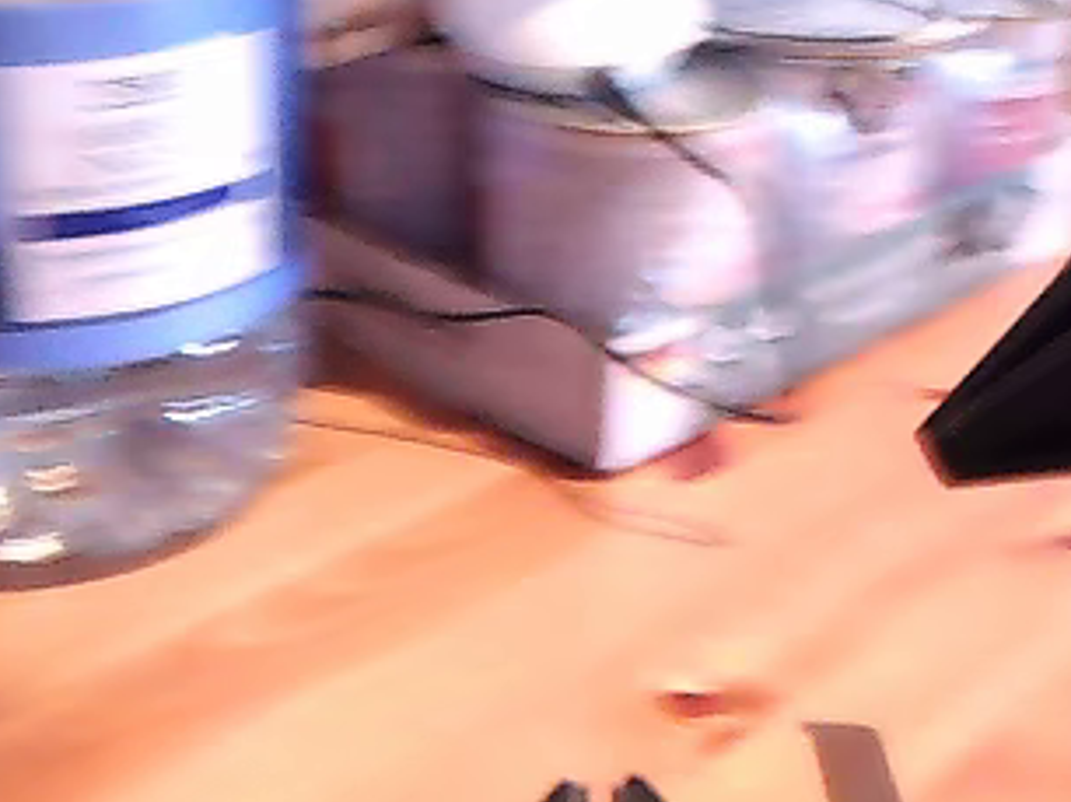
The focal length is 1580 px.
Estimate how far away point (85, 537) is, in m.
0.482
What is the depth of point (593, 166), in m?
0.513
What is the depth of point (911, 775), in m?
0.429
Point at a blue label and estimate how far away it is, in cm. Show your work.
Pixel: (68, 204)
Edges: (27, 8), (42, 372)
Size in the image = sqrt((42 - 27)^2 + (372 - 8)^2) = 364 px
Actual size ≈ 9.9 cm
Distance = focal length * actual size / size in the image = 1580 * 9.9 / 364 = 43.0 cm
